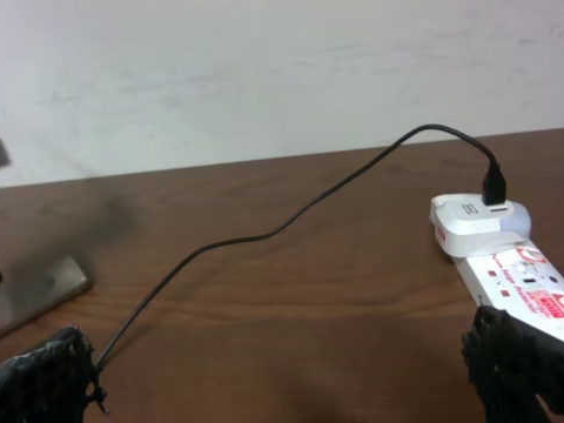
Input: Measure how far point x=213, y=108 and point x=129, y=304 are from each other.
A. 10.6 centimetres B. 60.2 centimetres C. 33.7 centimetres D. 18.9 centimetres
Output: C
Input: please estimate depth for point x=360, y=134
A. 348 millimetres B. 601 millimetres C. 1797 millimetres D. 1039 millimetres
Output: B
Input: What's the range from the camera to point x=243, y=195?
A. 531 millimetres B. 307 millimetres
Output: A
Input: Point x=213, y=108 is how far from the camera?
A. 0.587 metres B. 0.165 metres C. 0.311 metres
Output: A
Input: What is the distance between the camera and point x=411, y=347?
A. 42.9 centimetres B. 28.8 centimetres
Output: B
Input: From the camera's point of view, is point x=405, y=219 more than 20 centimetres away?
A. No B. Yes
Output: B
